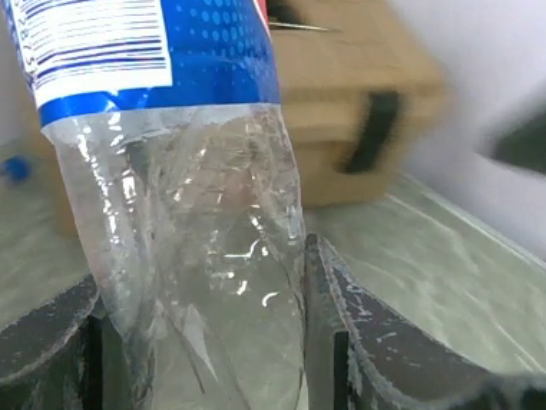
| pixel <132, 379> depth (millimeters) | 111 |
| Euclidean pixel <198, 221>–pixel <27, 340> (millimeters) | 29 |
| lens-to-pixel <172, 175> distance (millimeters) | 89 |
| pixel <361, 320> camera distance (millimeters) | 93 |
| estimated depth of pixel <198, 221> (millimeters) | 93 |
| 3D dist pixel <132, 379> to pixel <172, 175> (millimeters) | 42 |
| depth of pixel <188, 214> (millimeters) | 92 |
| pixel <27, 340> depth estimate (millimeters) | 84 |
